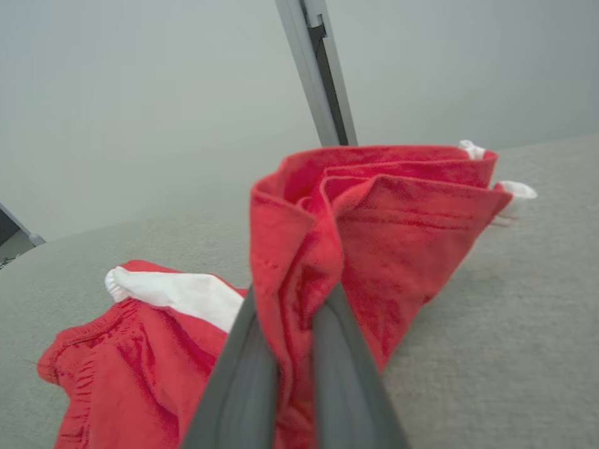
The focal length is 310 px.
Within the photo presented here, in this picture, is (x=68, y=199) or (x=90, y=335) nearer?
(x=90, y=335)

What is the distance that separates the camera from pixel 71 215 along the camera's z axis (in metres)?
0.86

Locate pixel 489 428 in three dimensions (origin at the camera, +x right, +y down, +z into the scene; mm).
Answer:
(80, 86, 126)

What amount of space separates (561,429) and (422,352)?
2.41 inches

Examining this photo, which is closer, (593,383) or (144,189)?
(593,383)

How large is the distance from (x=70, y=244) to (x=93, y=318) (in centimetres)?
25.2

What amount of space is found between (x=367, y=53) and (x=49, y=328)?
22.51 inches

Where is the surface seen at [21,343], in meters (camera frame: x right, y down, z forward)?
(-0.270, 0.116, 0.286)

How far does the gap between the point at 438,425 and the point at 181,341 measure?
14.0 cm

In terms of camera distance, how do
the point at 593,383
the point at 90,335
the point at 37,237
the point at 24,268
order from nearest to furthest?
1. the point at 593,383
2. the point at 90,335
3. the point at 24,268
4. the point at 37,237

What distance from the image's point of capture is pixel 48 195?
2.705 ft

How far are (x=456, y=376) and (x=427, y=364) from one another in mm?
14

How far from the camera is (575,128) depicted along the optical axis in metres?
0.51

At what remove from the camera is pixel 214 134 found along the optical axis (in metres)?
0.64

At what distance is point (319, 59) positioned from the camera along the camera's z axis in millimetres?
536

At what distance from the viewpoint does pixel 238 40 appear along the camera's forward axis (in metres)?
0.52

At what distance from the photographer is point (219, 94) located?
23.04 inches

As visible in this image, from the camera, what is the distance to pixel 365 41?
0.50 m

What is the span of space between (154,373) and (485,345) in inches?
6.92

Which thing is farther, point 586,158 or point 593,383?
point 586,158

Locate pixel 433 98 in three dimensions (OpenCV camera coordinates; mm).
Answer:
(235, -222, 529)

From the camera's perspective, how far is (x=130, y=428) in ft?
0.49

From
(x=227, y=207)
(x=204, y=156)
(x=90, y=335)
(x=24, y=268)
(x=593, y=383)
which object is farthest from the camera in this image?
(x=204, y=156)
